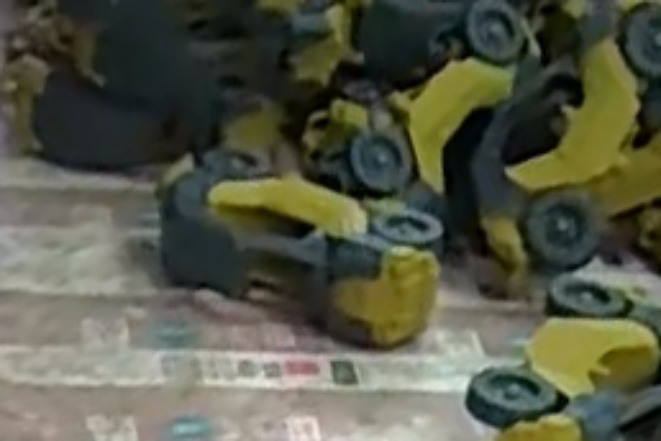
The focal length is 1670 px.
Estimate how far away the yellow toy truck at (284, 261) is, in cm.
89.4
